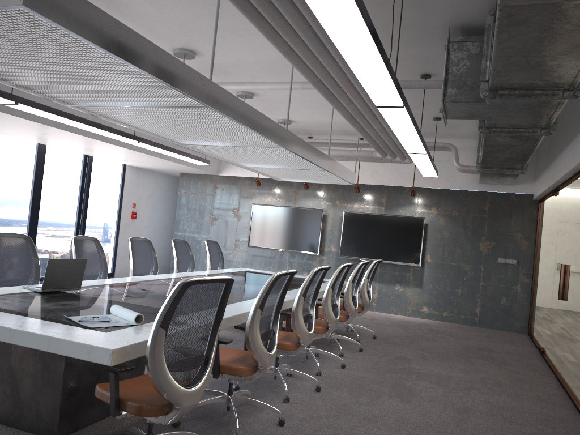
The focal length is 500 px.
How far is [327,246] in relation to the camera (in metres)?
10.4

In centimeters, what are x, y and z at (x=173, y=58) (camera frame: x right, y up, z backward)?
(-75, 103, -323)

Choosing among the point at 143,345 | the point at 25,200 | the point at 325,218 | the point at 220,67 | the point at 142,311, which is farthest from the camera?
the point at 325,218

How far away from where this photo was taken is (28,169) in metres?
8.91

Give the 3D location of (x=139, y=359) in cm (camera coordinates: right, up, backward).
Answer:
(-115, -109, -383)

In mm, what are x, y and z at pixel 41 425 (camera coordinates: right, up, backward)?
(-1559, -1303, -3154)

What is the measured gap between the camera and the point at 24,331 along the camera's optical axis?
9.07 ft

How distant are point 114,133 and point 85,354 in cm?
447

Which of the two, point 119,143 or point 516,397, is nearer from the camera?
point 516,397

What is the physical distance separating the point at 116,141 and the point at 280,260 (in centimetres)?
428

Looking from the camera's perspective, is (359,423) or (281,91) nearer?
(359,423)

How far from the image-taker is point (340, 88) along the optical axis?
15.6 ft

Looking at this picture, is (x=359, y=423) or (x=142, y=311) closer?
(x=142, y=311)

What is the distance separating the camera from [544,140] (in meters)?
8.34

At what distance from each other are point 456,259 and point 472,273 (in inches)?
15.1

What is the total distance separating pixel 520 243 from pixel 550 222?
1.58 m

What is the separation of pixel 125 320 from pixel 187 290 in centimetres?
88

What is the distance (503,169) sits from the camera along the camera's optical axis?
7490 mm

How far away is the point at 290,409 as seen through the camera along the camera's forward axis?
4064 mm

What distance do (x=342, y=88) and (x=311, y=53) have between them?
84cm

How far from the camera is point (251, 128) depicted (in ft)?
14.4

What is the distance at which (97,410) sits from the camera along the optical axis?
11.3ft

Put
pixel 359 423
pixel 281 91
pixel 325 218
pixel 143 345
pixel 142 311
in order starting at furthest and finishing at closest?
pixel 325 218 > pixel 281 91 > pixel 359 423 > pixel 142 311 > pixel 143 345
